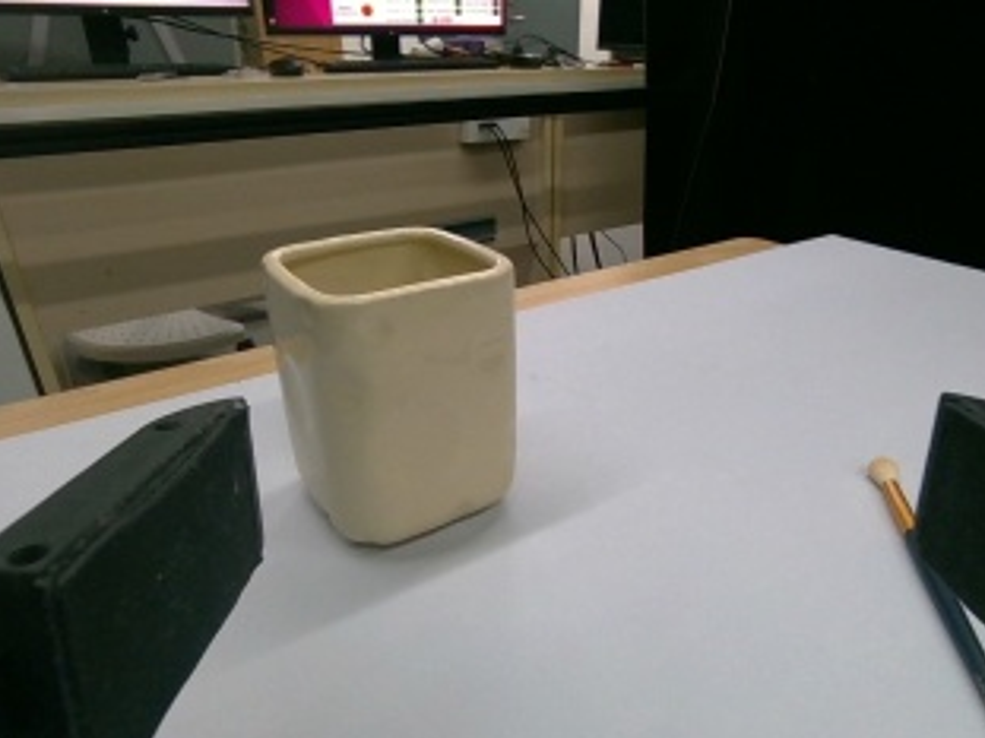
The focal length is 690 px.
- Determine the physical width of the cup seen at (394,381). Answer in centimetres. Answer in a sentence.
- To grasp the cup seen at (394,381), the gripper must open about 9.1 centimetres.
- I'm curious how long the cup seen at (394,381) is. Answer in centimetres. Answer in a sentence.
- The object referred to as the cup seen at (394,381) is roughly 13.1 centimetres long.
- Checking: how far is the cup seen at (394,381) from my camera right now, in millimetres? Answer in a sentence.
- The cup seen at (394,381) appears at a camera distance of 251 millimetres.
